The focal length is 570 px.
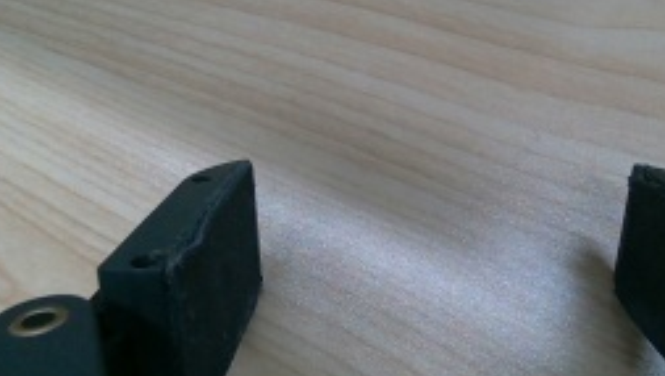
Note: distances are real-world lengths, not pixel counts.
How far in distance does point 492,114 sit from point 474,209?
23 millimetres

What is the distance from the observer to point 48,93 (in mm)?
132

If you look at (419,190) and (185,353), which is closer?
(185,353)

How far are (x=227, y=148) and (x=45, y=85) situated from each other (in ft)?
0.15

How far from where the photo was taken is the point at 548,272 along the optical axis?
0.334 feet

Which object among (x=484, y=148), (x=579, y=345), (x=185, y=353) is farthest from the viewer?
(x=484, y=148)

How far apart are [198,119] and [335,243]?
42 mm

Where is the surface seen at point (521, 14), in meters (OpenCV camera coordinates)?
(0.045, -0.041, 0.132)

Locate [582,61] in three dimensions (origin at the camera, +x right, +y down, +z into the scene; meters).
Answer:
(0.057, -0.029, 0.124)

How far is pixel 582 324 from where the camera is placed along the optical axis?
0.10 meters

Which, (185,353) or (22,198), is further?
(22,198)

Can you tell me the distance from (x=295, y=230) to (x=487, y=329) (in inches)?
1.58

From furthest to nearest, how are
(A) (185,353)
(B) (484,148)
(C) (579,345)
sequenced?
1. (B) (484,148)
2. (C) (579,345)
3. (A) (185,353)

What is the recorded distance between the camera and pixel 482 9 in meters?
0.13

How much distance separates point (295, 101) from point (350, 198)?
0.088 ft

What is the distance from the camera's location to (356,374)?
0.10 meters

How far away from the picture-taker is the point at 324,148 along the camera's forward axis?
4.69 inches

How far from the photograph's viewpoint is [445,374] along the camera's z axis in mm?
95

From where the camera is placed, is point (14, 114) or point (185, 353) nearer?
point (185, 353)

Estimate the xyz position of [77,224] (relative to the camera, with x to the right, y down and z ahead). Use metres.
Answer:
(-0.049, 0.007, 0.116)

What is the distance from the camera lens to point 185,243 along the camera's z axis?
0.223ft

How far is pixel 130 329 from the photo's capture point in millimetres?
65
